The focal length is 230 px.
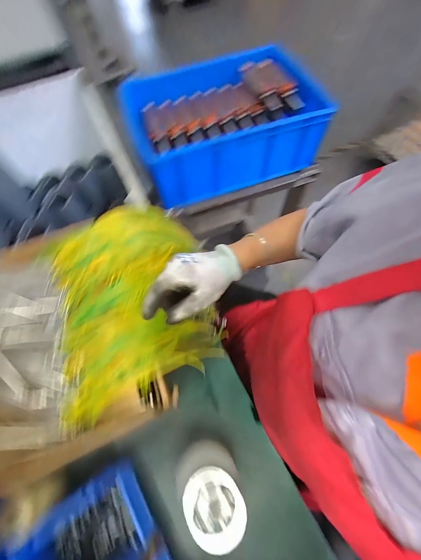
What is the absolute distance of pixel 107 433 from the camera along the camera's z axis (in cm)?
34.0

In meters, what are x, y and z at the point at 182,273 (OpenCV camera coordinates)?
(-0.035, -0.008, 0.290)

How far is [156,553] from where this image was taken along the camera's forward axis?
1.048 feet

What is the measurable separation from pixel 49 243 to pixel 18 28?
66.33 inches

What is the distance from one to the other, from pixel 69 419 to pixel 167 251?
316mm

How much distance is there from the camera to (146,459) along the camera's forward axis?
0.39 meters

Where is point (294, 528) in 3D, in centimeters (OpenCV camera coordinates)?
(12.9, 38.3, 36.1)

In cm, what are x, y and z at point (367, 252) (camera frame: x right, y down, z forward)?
(13.5, -2.3, 20.2)

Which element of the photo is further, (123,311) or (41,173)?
(41,173)

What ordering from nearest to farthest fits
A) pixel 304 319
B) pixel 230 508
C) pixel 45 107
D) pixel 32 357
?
pixel 304 319 → pixel 230 508 → pixel 32 357 → pixel 45 107

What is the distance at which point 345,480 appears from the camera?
20.7 centimetres

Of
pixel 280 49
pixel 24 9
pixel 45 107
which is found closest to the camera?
pixel 280 49

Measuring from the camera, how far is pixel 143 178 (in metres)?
0.59

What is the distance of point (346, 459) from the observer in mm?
207

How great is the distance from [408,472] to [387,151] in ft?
5.91

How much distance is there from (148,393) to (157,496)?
0.586ft

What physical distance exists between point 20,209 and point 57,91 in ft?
1.48

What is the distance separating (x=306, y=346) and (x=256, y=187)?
576 mm

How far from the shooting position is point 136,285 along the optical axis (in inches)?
15.41

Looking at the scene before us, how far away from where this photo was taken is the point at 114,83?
1.96m

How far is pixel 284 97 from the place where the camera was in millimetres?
615

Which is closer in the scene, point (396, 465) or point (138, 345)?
point (396, 465)

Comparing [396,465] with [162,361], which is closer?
[396,465]
